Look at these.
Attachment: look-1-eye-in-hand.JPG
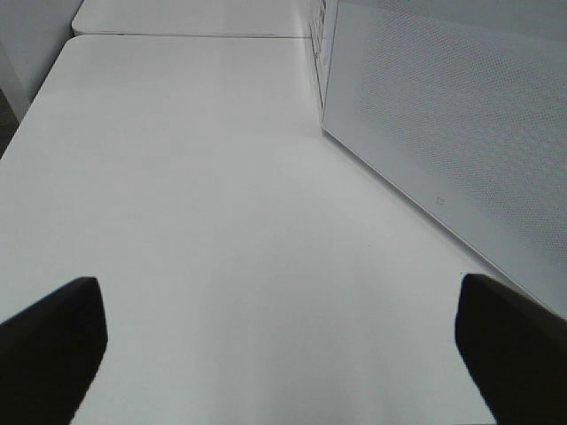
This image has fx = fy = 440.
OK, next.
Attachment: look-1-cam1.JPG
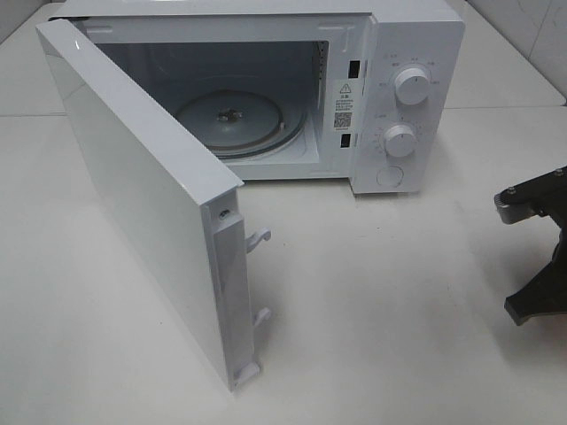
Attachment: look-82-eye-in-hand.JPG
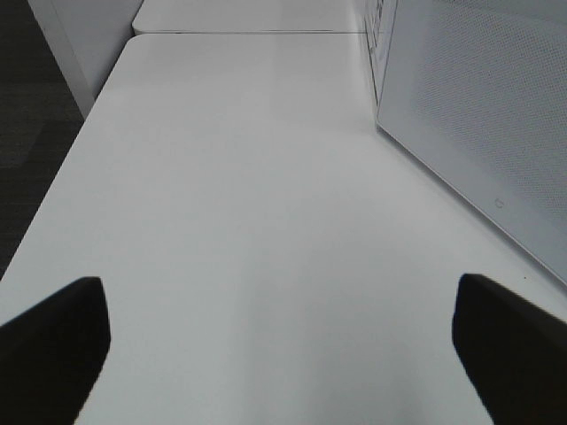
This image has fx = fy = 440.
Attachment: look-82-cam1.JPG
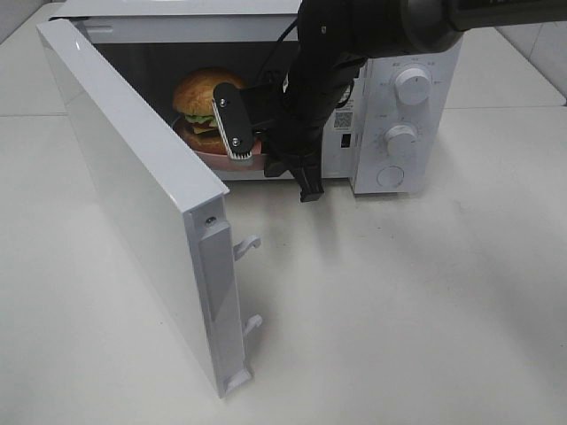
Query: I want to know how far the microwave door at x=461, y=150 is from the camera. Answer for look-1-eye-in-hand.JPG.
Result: Approximately 36.9 cm
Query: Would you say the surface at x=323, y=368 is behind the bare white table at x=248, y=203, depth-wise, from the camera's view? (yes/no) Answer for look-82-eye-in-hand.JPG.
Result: No
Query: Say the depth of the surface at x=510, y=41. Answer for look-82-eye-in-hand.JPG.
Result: Approximately 32.5 cm
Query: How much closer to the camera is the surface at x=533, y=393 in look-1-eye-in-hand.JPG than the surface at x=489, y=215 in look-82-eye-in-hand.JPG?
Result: 33.5 cm
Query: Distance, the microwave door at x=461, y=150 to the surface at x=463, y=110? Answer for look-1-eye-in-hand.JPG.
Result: Approximately 3.6 cm
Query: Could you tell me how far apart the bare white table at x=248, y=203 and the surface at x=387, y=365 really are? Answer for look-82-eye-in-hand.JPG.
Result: Approximately 20.7 cm
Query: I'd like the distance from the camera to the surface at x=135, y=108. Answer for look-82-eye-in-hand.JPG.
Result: Approximately 58.0 cm
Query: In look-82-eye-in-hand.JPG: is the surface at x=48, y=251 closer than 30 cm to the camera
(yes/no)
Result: No
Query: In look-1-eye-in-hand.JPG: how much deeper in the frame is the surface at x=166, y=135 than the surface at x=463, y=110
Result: Approximately 16.4 cm
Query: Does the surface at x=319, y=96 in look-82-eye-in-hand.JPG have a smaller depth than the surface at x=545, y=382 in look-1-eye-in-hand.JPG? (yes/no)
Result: No
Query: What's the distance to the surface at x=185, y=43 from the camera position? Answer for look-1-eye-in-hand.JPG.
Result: Approximately 65.5 cm
